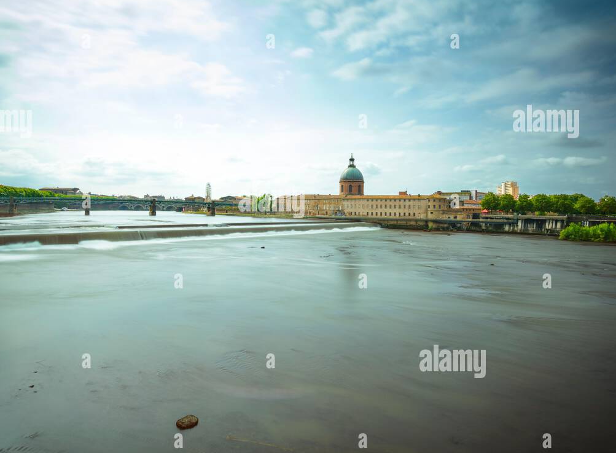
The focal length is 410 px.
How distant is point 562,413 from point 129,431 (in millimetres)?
5871

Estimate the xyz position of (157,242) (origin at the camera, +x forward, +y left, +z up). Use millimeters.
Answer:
(37191, 14126, -1504)

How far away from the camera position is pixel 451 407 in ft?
19.8

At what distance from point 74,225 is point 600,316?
56.7 metres

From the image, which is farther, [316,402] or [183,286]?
[183,286]

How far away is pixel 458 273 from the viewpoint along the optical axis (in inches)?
896

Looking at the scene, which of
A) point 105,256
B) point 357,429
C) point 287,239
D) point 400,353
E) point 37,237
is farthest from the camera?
point 287,239

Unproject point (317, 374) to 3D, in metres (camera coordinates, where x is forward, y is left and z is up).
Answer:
(7.12, -0.14, -2.56)

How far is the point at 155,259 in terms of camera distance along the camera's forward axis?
2445 centimetres

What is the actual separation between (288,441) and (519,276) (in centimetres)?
2080

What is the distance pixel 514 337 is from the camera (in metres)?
10.1

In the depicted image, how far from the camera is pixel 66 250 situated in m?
27.2

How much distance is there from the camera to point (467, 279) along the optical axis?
66.9ft

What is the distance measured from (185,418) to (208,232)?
4343cm

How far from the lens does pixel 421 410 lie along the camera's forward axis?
19.3ft

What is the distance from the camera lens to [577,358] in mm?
8661

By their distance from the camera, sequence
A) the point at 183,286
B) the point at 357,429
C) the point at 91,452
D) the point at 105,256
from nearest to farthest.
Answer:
the point at 91,452 → the point at 357,429 → the point at 183,286 → the point at 105,256

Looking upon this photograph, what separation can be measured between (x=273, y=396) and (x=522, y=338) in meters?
6.67

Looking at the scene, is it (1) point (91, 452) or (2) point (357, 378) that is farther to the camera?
(2) point (357, 378)

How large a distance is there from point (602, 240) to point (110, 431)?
68901mm

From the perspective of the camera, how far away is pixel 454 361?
8.02 metres

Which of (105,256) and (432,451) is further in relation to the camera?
(105,256)

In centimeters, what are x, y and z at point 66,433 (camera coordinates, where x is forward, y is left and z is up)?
(471, 294, -252)
